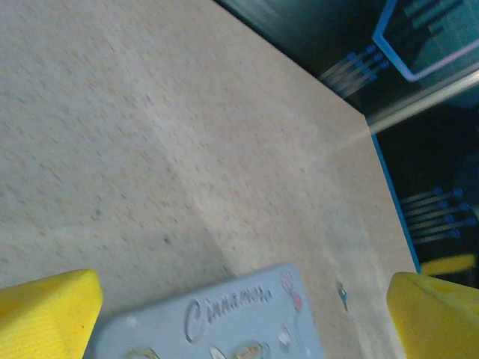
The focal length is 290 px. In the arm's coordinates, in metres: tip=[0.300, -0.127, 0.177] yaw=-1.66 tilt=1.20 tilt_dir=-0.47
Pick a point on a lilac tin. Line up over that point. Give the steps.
Lilac tin: at (187, 329)
Spot straight below the gripper: (122, 313)
Offset right in the image ≈ 0.040 m
Offset up in the image ≈ -0.004 m
Image right, in the arm's axes = (cos(yaw), sin(yaw)) = (cos(-1.66), sin(-1.66)) = (-0.089, -0.996)
Image up, in the arm's axes = (-sin(yaw), cos(yaw)) = (0.996, -0.089)
Move = offset right × image right + offset up × image up = 0.040 × (-0.089, -0.996) + (-0.004) × (0.996, -0.089) = (-0.008, -0.039) m
Target = tip + move = (0.300, -0.127) + (-0.008, -0.039) = (0.292, -0.166) m
Distance to move = √((-0.008)² + (-0.039)²) = 0.040 m
Already lined up (within 0.02 m)? 0.040 ≥ 0.02, so no
